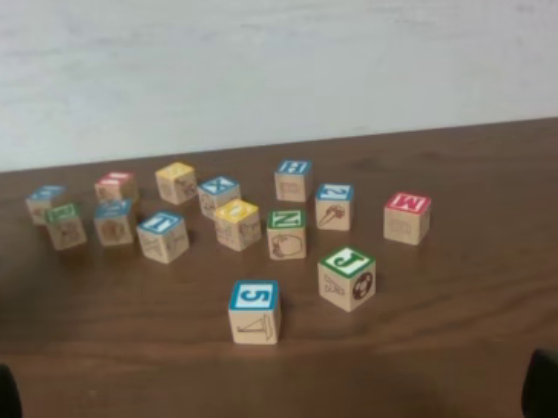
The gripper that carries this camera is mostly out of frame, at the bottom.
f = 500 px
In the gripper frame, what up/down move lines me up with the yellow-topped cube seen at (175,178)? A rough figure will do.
Down: 9 centimeters
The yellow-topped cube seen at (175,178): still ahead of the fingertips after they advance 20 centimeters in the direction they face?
Yes
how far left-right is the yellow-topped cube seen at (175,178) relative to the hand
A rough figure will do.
Left: 9 centimeters
